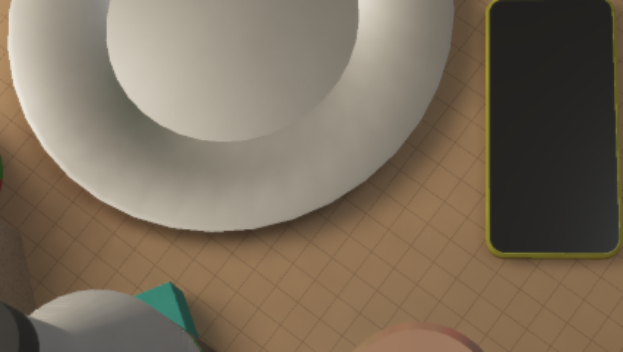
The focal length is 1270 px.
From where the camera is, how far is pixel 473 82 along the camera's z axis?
684 mm

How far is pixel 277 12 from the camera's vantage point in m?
0.71

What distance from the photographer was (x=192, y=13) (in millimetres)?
713

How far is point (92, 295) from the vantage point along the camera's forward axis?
1.561ft
